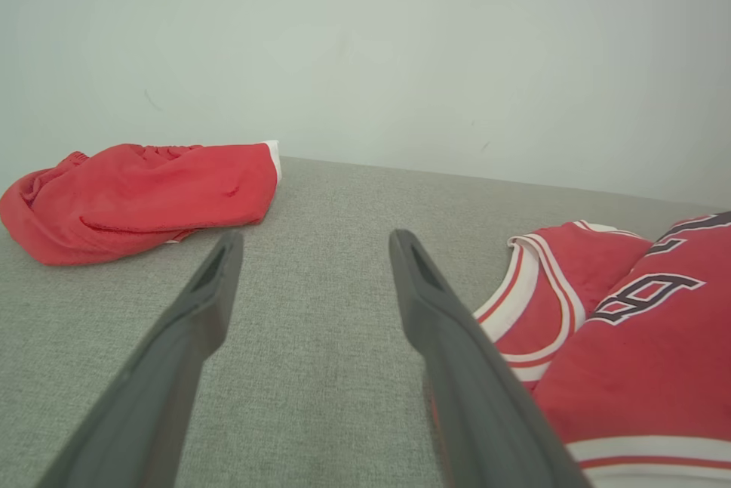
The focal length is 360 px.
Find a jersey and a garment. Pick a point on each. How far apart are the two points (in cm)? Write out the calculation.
Jersey: pixel (571, 260), depth ≈ 29.0 cm
Garment: pixel (125, 199), depth ≈ 28.9 cm
Difference in the image plane ≈ 36.3 cm
Depth difference = 29.0 - 28.9 = 0.1 cm
Distance = √(difference in the image plane² + depth difference²) = √(36.3² + 0.1²) = 36.3 cm
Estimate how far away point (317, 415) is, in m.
0.20
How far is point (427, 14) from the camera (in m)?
0.54
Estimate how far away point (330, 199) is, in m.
0.38
